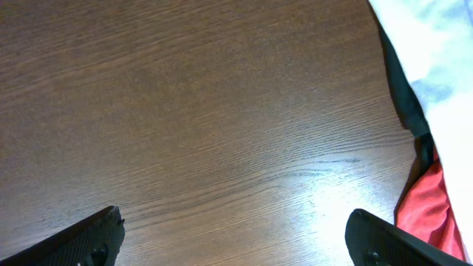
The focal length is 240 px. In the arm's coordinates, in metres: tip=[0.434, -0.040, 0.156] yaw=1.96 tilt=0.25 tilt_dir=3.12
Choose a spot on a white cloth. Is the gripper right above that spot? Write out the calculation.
White cloth: pixel (427, 25)
Where the gripper would land: (219, 134)
Gap right in the picture ≈ 0.196 m
Gap up in the picture ≈ 0.107 m
Picture right, in the arm's axes = (cos(yaw), sin(yaw)) = (cos(1.96), sin(1.96)) = (-0.379, 0.925)
Picture up, in the arm's axes = (-sin(yaw), cos(yaw)) = (-0.925, -0.379)
Move = gap right × picture right + gap up × picture up = 0.196 × (-0.379, 0.925) + 0.107 × (-0.925, -0.379) = (-0.173, 0.141) m
Goal = tip + move = (0.434, -0.040) + (-0.173, 0.141) = (0.261, 0.101) m
Length of the move = √((-0.173)² + 0.141²) = 0.223 m
Lined up (within 0.02 m)? 0.223 ≥ 0.02, so no
